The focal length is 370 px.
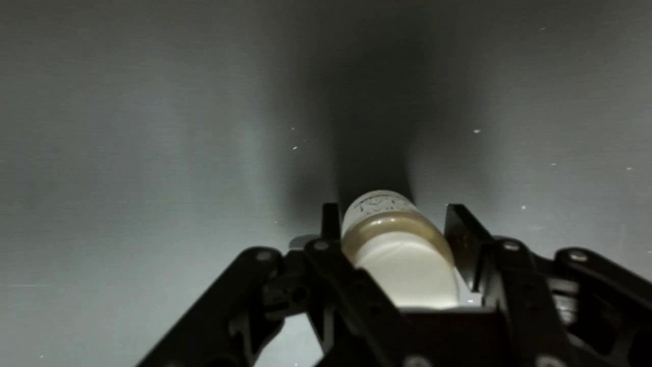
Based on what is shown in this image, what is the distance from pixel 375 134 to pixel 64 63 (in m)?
0.218

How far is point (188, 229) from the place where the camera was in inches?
10.32

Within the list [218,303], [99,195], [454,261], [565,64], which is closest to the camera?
[218,303]

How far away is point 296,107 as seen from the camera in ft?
0.827

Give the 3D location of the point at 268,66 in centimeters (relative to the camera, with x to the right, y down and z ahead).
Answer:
(-3.9, -8.0, 25.1)

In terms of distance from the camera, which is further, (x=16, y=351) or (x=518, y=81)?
(x=16, y=351)

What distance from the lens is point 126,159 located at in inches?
10.24

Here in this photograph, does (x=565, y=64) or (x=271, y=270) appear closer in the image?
(x=271, y=270)

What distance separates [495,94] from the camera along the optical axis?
0.805 feet

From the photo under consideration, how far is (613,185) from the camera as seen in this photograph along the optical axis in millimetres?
247

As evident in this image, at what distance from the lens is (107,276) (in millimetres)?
268

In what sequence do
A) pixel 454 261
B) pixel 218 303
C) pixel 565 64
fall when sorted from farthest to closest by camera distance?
pixel 565 64, pixel 454 261, pixel 218 303

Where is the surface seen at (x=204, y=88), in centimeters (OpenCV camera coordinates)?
(-8.4, -6.6, 25.4)

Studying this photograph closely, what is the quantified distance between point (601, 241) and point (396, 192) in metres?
0.141

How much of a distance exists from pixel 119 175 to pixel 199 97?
0.259 ft

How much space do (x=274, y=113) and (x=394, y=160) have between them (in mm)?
87

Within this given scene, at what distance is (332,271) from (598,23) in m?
0.252

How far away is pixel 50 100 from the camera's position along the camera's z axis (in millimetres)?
260

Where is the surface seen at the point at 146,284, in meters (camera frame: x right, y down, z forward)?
(-0.129, 0.070, 0.267)

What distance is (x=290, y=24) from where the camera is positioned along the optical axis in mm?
248

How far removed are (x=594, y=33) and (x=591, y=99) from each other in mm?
41

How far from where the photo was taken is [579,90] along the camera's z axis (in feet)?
0.797

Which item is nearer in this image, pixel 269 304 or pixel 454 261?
pixel 269 304
